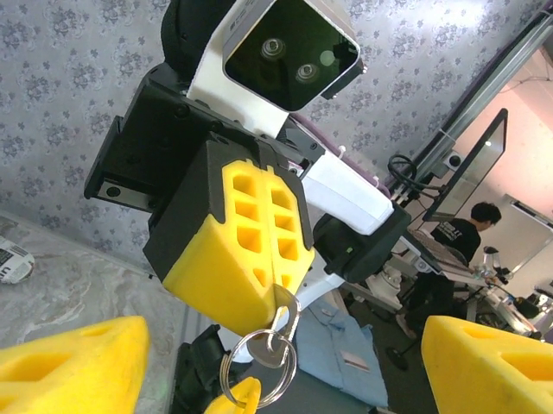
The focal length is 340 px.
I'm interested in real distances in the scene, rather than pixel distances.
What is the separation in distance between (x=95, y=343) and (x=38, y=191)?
0.774m

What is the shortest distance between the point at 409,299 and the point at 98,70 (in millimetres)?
3466

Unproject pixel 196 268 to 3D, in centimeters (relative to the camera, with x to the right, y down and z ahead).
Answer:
(-2.8, 2.1, 11.5)

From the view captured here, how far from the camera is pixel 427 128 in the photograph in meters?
0.749

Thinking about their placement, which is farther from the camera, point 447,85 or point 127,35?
point 447,85

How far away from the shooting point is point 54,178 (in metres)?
0.686

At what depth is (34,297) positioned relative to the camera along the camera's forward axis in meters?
0.535

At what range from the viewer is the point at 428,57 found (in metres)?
0.677

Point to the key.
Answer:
(235, 398)

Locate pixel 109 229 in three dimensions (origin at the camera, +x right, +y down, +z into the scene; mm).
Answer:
(-382, 50, 752)

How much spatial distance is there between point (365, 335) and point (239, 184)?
1.073m

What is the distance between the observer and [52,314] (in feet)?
1.747

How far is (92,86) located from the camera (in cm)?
62.0

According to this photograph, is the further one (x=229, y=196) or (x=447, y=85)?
(x=447, y=85)

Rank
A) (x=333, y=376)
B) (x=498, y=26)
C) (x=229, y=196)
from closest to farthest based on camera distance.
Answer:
(x=229, y=196), (x=498, y=26), (x=333, y=376)

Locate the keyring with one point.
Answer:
(259, 366)

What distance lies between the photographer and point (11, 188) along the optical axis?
682 millimetres

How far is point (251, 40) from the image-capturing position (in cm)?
12.2

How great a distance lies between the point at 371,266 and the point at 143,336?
41.3 centimetres
